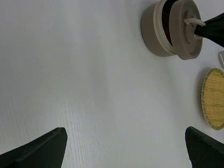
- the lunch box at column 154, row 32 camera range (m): 0.399
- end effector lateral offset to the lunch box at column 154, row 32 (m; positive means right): 0.058
